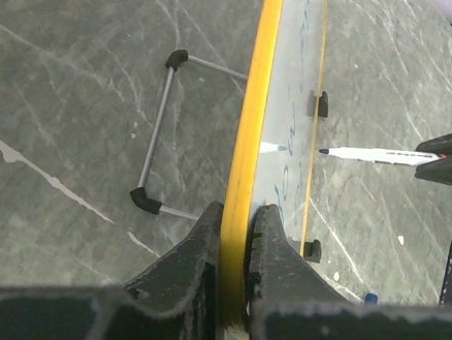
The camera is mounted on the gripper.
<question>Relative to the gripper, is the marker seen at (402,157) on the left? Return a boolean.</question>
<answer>False</answer>
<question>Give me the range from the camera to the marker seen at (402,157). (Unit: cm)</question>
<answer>29.3 centimetres.</answer>
